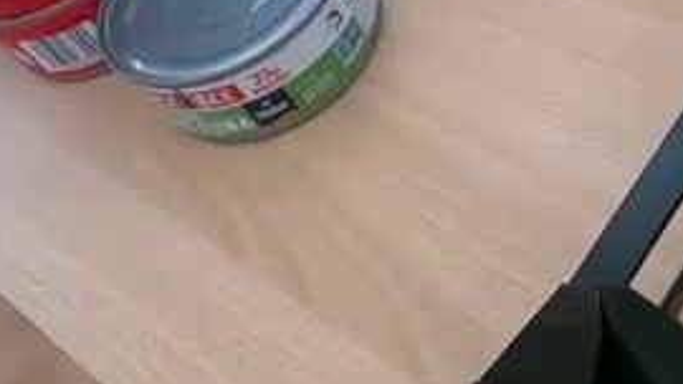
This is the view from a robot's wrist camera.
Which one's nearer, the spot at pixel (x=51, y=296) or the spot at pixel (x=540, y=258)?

the spot at pixel (x=540, y=258)

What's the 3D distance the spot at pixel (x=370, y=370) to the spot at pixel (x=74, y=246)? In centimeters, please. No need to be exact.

They're about 12 centimeters apart.

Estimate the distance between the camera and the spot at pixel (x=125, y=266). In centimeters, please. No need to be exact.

The spot at pixel (x=125, y=266) sits about 27 centimeters away.

